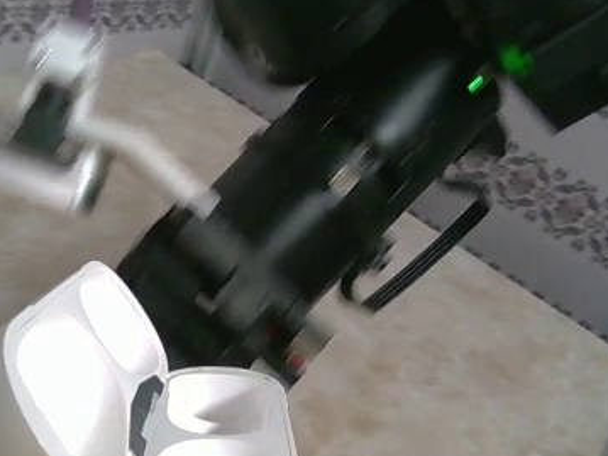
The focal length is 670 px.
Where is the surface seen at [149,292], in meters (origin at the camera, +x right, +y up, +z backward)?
(-0.046, -0.019, -0.196)

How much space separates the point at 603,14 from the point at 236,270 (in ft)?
0.39

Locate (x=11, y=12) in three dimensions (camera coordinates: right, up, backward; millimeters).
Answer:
(-315, 233, -701)

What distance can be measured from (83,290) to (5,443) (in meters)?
0.03

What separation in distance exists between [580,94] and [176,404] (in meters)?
0.17

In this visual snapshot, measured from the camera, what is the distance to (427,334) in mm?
619

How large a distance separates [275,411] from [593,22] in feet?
0.52

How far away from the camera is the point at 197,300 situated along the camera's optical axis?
0.646 ft

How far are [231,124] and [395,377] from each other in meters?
0.41

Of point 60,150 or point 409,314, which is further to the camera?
point 409,314

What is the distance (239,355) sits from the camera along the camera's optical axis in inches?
7.88

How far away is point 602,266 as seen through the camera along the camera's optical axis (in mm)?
786

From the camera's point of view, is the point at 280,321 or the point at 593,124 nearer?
the point at 280,321

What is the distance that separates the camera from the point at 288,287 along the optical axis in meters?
0.21

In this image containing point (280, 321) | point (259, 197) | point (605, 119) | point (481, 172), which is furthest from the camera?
point (481, 172)

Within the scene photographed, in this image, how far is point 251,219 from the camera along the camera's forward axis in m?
0.21

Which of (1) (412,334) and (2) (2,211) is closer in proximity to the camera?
(2) (2,211)

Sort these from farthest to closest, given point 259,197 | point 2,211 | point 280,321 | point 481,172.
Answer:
point 481,172, point 2,211, point 259,197, point 280,321

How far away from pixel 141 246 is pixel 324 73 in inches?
3.44

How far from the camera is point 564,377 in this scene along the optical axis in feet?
2.12

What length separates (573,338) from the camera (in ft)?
2.33

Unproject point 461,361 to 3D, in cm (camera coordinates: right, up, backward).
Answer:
(13.7, -11.9, -60.4)

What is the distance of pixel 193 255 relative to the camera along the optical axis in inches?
7.58
